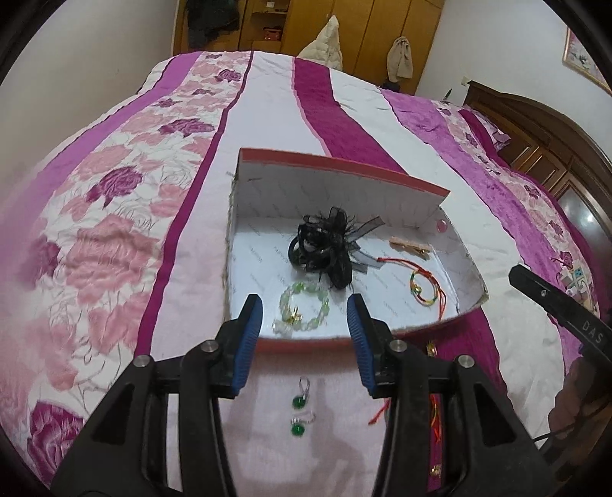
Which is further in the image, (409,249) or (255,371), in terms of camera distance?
(409,249)

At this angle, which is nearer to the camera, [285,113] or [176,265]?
[176,265]

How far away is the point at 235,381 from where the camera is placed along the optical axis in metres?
0.07

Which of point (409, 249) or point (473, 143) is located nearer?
point (409, 249)

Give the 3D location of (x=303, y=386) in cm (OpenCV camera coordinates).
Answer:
(0.1, 11.1, 15.7)

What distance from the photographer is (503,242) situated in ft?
1.24

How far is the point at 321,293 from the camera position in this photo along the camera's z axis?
21.6 cm

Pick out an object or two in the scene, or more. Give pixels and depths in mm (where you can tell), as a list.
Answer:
- black lace hair tie (327, 247)
- bed (268, 107): 576 mm
- open box (465, 268): 249 mm
- pale green bead bracelet (304, 310)

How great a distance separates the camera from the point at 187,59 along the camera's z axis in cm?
74.4

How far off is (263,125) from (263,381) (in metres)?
0.48

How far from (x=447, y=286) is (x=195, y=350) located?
301 millimetres

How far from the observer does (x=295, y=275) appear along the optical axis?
0.23 meters

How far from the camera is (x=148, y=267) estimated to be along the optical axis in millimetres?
195

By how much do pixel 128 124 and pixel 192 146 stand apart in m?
0.27

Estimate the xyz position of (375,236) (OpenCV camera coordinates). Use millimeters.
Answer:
(94, -9, 293)

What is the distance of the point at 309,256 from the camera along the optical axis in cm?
21.6

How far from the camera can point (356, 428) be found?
13.8 centimetres

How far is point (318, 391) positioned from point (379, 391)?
0.12 metres
